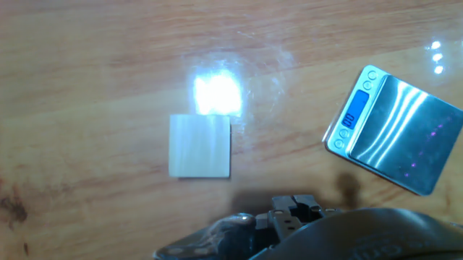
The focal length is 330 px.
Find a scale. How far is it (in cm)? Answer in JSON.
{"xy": [394, 130], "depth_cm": 36.2}
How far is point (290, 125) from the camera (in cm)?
37.5
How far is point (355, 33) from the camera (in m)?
0.380
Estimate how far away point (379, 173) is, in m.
0.364
